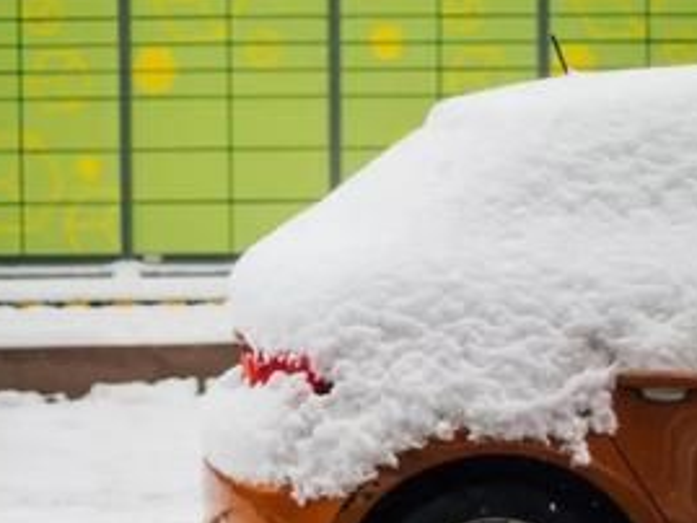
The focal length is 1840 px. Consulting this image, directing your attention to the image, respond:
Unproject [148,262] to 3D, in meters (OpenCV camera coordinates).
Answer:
(-1.30, 0.01, 12.01)

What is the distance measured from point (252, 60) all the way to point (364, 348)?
706 centimetres

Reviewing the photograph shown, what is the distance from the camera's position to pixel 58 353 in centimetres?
1063

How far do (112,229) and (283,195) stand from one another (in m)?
1.14

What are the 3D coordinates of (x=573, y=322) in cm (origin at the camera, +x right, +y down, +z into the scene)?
(63, 17, 516)

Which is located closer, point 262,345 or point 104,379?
point 262,345

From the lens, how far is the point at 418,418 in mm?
5129

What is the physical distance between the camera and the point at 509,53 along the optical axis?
12019 mm

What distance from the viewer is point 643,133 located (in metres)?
5.53

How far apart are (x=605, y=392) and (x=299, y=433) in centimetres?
86

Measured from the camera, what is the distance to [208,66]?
1202 cm

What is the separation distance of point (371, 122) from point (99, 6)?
6.34ft

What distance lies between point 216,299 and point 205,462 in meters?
5.89

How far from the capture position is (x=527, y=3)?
472 inches

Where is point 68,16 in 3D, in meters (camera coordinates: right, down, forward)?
(-1.83, -1.60, 11.97)

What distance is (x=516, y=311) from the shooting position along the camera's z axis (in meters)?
5.19

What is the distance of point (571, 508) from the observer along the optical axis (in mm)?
5244

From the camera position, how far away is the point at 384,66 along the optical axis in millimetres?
12017

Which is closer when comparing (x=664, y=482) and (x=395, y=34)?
(x=664, y=482)

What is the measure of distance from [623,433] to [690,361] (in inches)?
10.8
